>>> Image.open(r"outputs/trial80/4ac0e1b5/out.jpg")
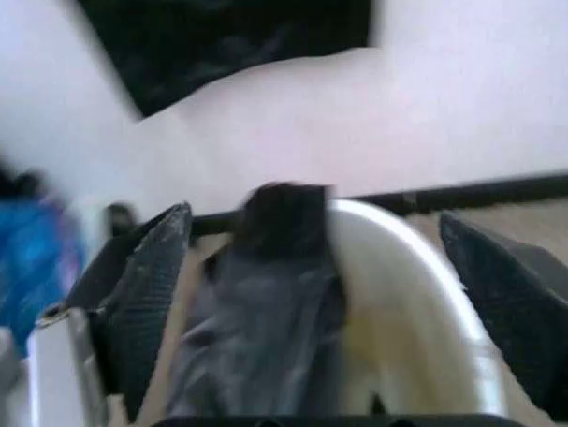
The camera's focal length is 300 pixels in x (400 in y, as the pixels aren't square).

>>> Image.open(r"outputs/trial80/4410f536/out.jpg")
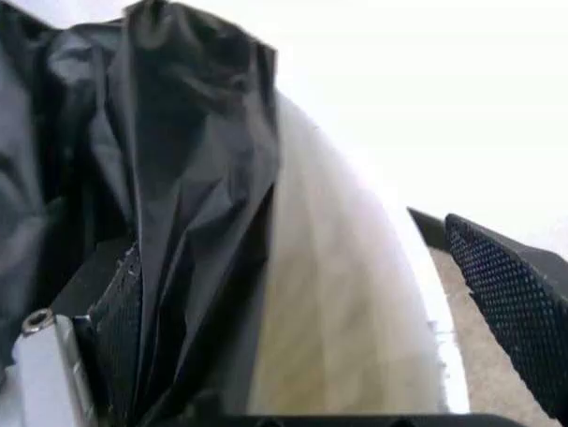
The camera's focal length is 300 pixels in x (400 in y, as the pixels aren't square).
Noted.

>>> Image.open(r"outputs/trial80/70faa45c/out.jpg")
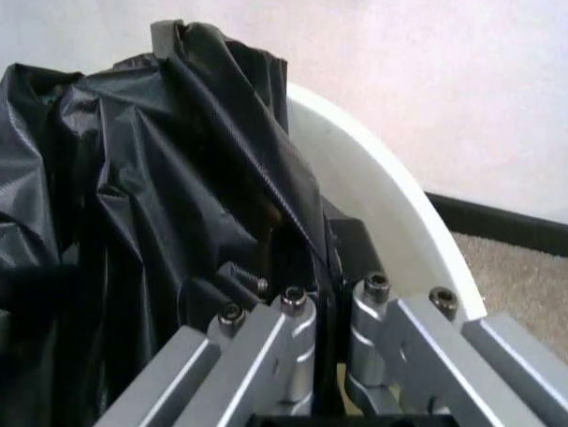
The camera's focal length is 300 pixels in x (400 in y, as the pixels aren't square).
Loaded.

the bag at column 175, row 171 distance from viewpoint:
130 mm
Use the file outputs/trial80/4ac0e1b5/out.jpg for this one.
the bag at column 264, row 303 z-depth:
265 mm
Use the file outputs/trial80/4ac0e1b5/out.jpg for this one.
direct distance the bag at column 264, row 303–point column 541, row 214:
540 mm
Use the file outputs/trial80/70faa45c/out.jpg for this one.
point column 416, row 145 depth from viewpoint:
437 mm
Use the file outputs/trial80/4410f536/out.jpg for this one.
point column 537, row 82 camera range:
375 mm
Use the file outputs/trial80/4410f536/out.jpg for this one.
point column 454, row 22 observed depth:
343 mm
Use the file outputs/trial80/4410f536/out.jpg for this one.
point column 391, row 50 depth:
370 mm
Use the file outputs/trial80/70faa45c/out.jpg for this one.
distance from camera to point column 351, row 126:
203 mm
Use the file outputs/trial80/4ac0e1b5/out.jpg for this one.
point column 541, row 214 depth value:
535 mm
